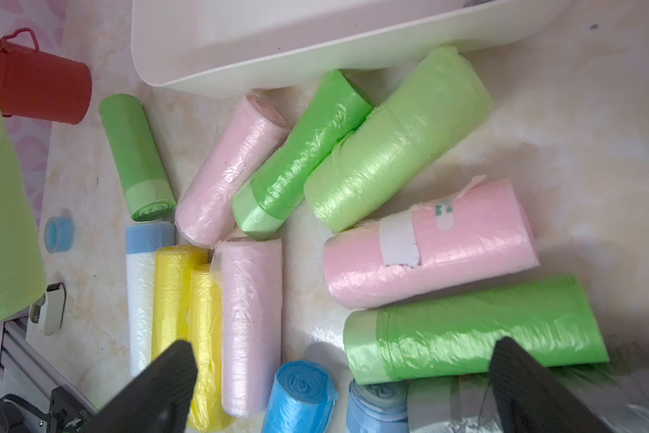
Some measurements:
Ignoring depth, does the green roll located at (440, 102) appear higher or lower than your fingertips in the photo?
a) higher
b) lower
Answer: a) higher
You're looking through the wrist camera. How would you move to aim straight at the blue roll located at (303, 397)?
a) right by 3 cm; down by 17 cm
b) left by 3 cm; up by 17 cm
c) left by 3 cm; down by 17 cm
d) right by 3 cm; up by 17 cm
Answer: c) left by 3 cm; down by 17 cm
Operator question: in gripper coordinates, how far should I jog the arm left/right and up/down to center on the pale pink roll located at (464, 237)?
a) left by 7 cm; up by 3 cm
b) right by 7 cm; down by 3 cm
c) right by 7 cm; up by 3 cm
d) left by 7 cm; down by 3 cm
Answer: b) right by 7 cm; down by 3 cm
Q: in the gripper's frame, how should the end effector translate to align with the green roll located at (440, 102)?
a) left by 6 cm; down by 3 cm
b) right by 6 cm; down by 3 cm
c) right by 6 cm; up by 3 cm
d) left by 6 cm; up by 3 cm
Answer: c) right by 6 cm; up by 3 cm
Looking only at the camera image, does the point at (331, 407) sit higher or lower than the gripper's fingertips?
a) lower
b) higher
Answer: a) lower
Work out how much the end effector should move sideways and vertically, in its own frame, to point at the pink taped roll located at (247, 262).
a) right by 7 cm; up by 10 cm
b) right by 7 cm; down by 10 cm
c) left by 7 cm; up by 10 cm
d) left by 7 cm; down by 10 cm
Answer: d) left by 7 cm; down by 10 cm
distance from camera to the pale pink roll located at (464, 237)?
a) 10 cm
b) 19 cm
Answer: b) 19 cm
